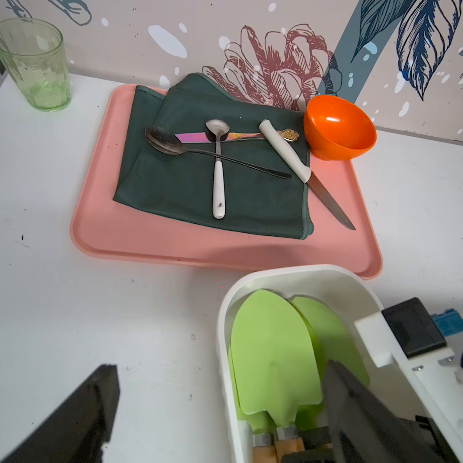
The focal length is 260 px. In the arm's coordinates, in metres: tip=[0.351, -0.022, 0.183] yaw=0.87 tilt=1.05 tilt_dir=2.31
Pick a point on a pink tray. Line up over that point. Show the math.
Pink tray: at (114, 232)
Where the gripper would land: (180, 389)
Error right in the image ~ -0.085 m
Error up in the image ~ 0.141 m
Image right, in the arm's axes = (cos(yaw), sin(yaw)) = (cos(0.87), sin(0.87)) = (0.645, 0.764)
Image up, in the arm's axes = (-sin(yaw), cos(yaw)) = (-0.764, 0.645)
Move = error right * image right + error up * image up = -0.085 * (0.645, 0.764) + 0.141 * (-0.764, 0.645) = (-0.163, 0.026) m
New position = tip + move = (0.351, -0.022) + (-0.163, 0.026) = (0.188, 0.004) m
Distance to move = sqrt((-0.163)**2 + 0.026**2) = 0.165 m
Already lined up (within 0.02 m)? 0.165 >= 0.02, so no
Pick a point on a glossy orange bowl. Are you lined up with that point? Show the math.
Glossy orange bowl: at (337, 126)
Where the gripper would land: (180, 389)
Error right in the image ~ 0.226 m
Error up in the image ~ 0.346 m
Image right, in the arm's axes = (cos(yaw), sin(yaw)) = (cos(0.87), sin(0.87)) = (0.645, 0.764)
Image up, in the arm's axes = (-sin(yaw), cos(yaw)) = (-0.764, 0.645)
Move = error right * image right + error up * image up = 0.226 * (0.645, 0.764) + 0.346 * (-0.764, 0.645) = (-0.119, 0.396) m
New position = tip + move = (0.351, -0.022) + (-0.119, 0.396) = (0.232, 0.374) m
Distance to move = sqrt((-0.119)**2 + 0.396**2) = 0.413 m
Lined up (within 0.02 m)? 0.413 >= 0.02, so no
